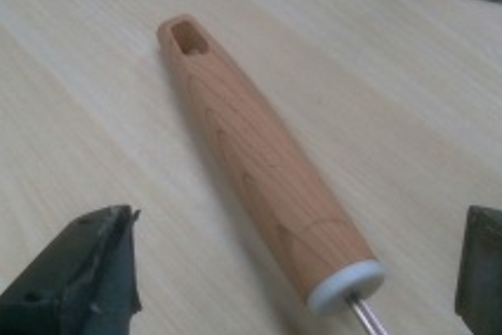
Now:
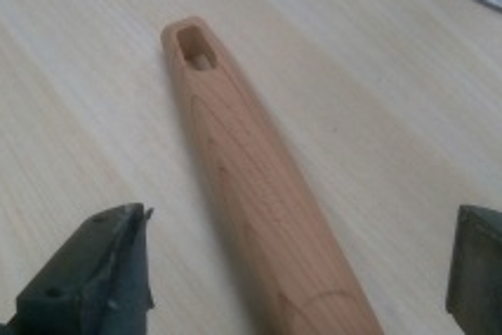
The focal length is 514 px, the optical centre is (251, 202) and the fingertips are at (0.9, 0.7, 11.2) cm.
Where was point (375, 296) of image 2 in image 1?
[366, 232]
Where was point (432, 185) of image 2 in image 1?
[412, 143]
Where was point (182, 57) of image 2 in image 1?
[177, 47]
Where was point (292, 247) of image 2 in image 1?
[286, 187]
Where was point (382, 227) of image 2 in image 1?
[369, 181]
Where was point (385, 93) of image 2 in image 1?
[362, 68]
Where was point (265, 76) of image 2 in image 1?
[253, 62]
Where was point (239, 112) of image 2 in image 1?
[232, 84]
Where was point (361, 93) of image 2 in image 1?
[341, 70]
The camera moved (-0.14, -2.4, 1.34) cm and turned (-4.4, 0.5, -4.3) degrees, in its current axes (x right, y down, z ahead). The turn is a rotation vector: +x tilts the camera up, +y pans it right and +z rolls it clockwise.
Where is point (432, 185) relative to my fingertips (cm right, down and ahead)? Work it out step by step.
Match in image 1: (412, 143)
Lens distortion: small
Without the rotation = (412, 143) rotated by (4.4, -0.5, 4.3) degrees = (414, 115)
Parallax in y = 115 - 185 = -70 px
Pixels from centre = 115 - 202 = -87 px
Depth = (focal length * move down - pixels from centre * move ahead) / parallax = (514 * (-2.4) - (-87) * 1.34) / (-70) = (-1233.6 - (-116.58)) / (-70) = -1117.02 / (-70) = 16.0 cm
Right of the camera = (x - centre x) * depth / focal length = (432 - 251) * 16.0 / 514 = 5.6 cm
Down from the camera = (y - centre y) * depth / focal length = (185 - 202) * 16.0 / 514 = -0.5 cm
From the fingertips = (right, down, depth) - fingertips = (5.6, -0.5, 16.0) - (0.9, 0.7, 11.2) = (4.7, -1.2, 4.8) cm
Between the fingers? no
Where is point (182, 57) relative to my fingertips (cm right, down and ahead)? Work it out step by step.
Match in image 1: (177, 47)
Lens distortion: small
Without the rotation = (177, 47) rotated by (4.4, -0.5, 4.3) degrees = (184, -3)
Parallax in y = -3 - 57 = -60 px
Pixels from centre = -3 - 202 = -205 px
Depth = (focal length * move down - pixels from centre * move ahead) / parallax = (514 * (-2.4) - (-205) * 1.34) / (-60) = (-1233.6 - (-274.7)) / (-60) = -958.9 / (-60) = 16.0 cm
Right of the camera = (x - centre x) * depth / focal length = (182 - 251) * 16.0 / 514 = -2.1 cm
Down from the camera = (y - centre y) * depth / focal length = (57 - 202) * 16.0 / 514 = -4.5 cm
From the fingertips = (right, down, depth) - fingertips = (-2.1, -4.5, 16.0) - (0.9, 0.7, 11.2) = (-3.0, -5.2, 4.8) cm
Between the fingers? no
